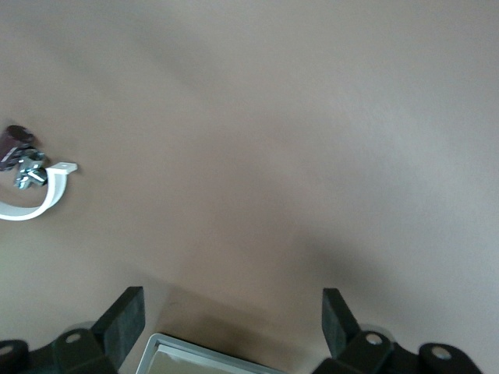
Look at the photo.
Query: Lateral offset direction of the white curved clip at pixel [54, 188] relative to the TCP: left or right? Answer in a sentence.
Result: Aligning the TCP with the white curved clip at pixel [54, 188] requires a shift to the left.
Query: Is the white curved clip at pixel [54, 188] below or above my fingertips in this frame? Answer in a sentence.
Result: In the frame, the white curved clip at pixel [54, 188] is above the fingertips.
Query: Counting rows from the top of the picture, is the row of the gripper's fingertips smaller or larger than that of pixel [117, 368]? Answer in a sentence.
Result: The row number is smaller for the gripper's fingertips.
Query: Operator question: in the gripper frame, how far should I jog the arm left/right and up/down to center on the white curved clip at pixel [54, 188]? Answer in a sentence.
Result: To line the gripper up with the white curved clip at pixel [54, 188] in its own frame, it should move 253 millimeters left and 44 millimeters up.
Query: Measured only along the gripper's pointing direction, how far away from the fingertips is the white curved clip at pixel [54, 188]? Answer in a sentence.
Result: For the fingertips to be even with the white curved clip at pixel [54, 188], the arm must advance 240 millimeters.
